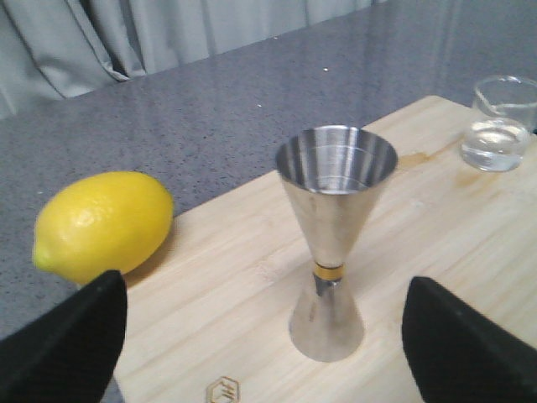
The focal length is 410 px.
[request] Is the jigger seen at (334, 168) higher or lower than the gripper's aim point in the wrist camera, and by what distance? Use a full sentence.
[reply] For the arm to point straight at the jigger seen at (334, 168), its up/down shift in the gripper's own frame is 0.6 inches up.
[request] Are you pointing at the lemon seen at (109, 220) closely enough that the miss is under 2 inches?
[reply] no
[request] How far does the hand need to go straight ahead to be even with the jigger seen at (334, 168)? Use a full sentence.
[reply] In the gripper's forward direction, the gap from the tips to the jigger seen at (334, 168) measures 2.7 inches.
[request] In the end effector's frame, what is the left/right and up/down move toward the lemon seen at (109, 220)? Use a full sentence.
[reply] The in-plane displacement from the gripper axis to the lemon seen at (109, 220) amounts to 3.5 inches to the left and 1.2 inches down.
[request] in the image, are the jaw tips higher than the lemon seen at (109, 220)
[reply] No.
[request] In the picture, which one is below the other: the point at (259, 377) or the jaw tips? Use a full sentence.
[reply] In the picture, the point at (259, 377) is below the jaw tips.
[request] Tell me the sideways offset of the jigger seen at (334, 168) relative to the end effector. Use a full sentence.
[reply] The lateral move that lines the hand up with the jigger seen at (334, 168) is 1.1 inches to the right.
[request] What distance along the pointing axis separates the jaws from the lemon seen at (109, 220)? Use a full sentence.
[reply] Ignoring sideways offset, the lemon seen at (109, 220) is ahead of the fingertips along the approach axis by 4.6 inches.
